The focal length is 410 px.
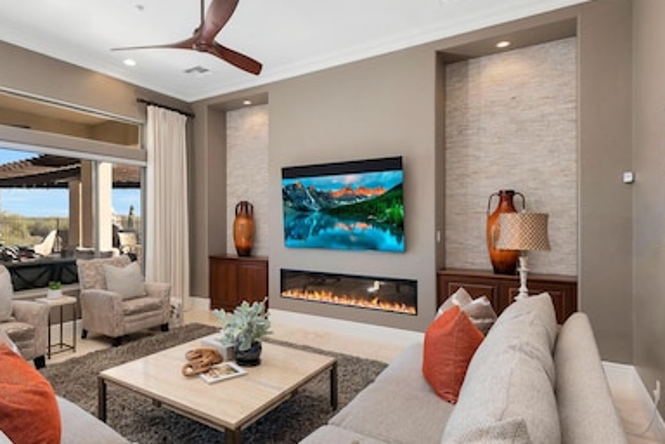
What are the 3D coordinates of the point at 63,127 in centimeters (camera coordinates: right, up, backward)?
(-306, 107, -419)

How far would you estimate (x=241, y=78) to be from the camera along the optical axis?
5.16 m

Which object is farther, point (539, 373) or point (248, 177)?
point (248, 177)

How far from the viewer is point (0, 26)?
11.2ft

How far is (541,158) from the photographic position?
4.21 m

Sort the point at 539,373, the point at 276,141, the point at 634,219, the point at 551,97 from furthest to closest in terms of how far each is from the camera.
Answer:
the point at 276,141 → the point at 551,97 → the point at 634,219 → the point at 539,373

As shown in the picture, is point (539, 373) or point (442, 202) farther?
point (442, 202)

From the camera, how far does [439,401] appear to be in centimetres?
199

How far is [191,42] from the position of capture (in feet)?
8.72

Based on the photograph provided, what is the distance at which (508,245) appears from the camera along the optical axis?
308 cm

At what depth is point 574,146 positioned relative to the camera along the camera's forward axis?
408 centimetres

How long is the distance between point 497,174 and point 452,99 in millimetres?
925

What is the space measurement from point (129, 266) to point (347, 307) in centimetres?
250

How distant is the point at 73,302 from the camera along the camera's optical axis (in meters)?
3.79

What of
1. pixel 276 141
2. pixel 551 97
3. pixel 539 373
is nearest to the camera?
pixel 539 373

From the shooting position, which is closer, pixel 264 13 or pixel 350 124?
pixel 264 13

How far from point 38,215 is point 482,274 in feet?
15.2

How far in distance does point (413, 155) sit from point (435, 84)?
709mm

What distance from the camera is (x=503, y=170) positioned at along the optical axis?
4340 mm

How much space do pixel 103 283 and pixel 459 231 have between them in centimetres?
385

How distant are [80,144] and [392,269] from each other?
3.77m

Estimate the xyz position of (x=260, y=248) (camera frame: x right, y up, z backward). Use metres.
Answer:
(-1.06, -0.38, -5.59)

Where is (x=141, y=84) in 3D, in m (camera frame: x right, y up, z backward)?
(-2.51, 1.78, -4.97)
